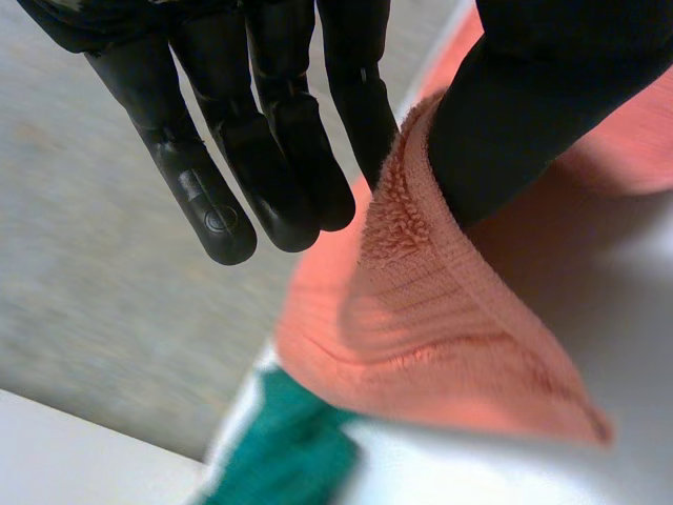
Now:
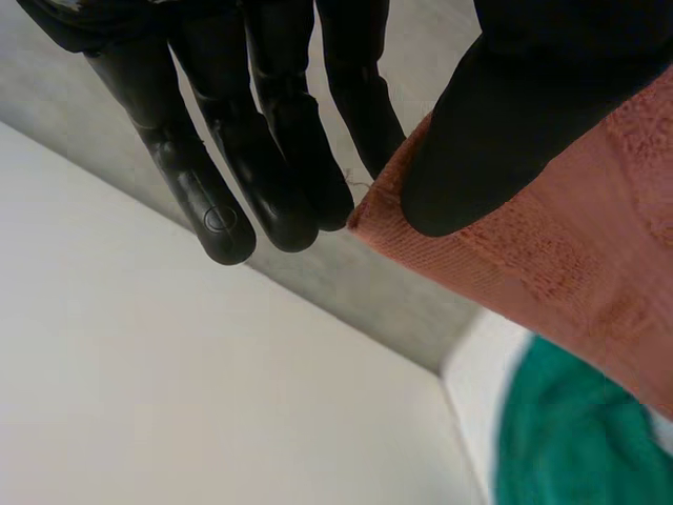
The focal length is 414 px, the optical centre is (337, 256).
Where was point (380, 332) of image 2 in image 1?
[119, 417]
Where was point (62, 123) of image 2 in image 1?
out of view
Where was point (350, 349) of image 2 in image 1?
[41, 456]
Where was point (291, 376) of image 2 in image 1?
out of view
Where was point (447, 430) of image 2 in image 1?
out of view
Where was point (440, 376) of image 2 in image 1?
[206, 467]
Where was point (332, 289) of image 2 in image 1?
[37, 364]
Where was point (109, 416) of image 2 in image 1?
out of view
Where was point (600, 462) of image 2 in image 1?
out of view
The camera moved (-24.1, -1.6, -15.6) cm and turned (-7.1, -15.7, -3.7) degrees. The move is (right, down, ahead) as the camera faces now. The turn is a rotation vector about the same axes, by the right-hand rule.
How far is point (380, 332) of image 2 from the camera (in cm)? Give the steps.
Match in image 1: (119, 417)
Lens distortion: small
With the camera's turn undone = (119, 417) rotated by (7.1, 15.7, 3.7) degrees = (247, 339)
Disparity in x = 247 - 380 = -133 px
Pixels from centre = 247 - 337 = -90 px
Depth = (focal length * move right - pixels from centre * move ahead) / disparity = (414 * (-24.1) - (-90) * (-15.6)) / (-133) = (-9977.4 - 1404) / (-133) = -11381.4 / (-133) = 85.6 cm
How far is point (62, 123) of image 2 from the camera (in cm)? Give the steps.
Match in image 1: out of view, so can't triangulate
Estimated depth: about 76.2 cm
